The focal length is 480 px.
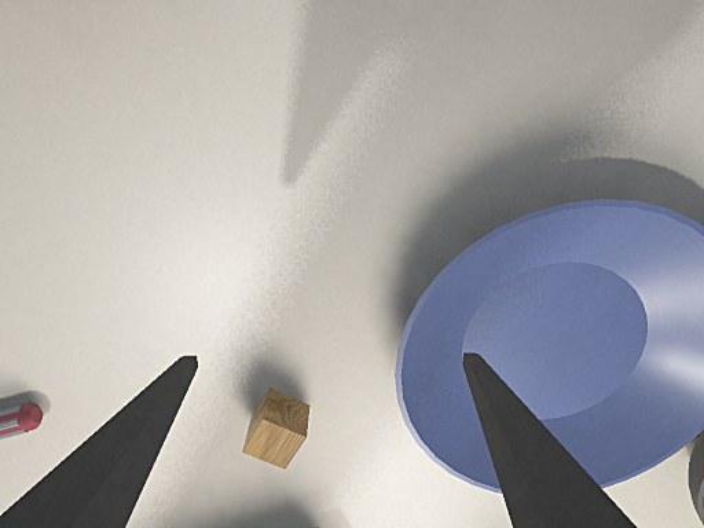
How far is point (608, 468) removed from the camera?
0.864 feet

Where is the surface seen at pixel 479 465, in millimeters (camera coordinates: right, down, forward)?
(69, 109, 262)

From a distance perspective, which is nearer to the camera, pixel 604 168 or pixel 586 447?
pixel 604 168

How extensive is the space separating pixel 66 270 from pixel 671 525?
390mm

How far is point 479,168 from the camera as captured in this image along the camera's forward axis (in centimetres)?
21.8

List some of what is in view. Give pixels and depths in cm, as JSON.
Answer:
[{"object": "plate", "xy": [565, 338], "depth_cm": 24.9}, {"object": "block", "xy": [277, 429], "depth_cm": 24.4}]

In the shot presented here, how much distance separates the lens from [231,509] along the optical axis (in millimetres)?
300

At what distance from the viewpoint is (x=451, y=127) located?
0.210 m

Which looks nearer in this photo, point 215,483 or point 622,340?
point 622,340

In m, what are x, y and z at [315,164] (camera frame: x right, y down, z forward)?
(-0.016, -0.045, 0.216)

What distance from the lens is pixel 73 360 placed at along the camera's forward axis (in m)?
0.255

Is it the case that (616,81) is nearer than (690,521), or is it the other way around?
(616,81)

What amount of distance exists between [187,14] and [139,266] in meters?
0.115

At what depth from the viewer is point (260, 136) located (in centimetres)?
21.1

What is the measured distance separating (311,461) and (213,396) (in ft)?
0.232

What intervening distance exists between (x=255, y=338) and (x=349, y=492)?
0.121 metres

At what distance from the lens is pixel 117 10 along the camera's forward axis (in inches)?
7.50

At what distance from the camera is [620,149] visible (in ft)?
0.706
